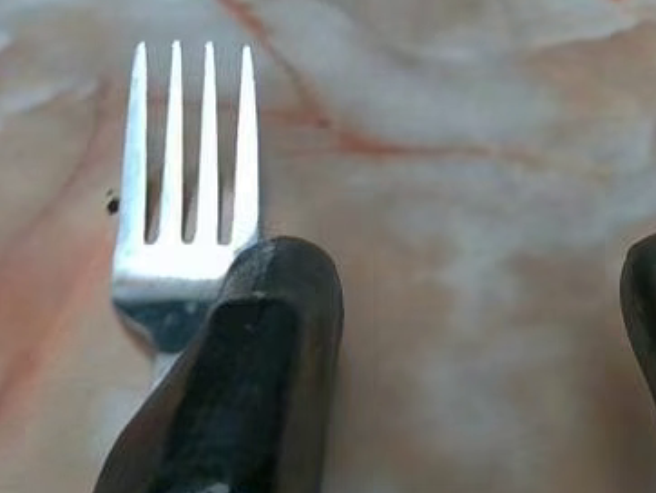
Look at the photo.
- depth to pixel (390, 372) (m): 0.116
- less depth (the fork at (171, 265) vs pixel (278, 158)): fork at (171, 265)
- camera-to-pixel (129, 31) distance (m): 0.159
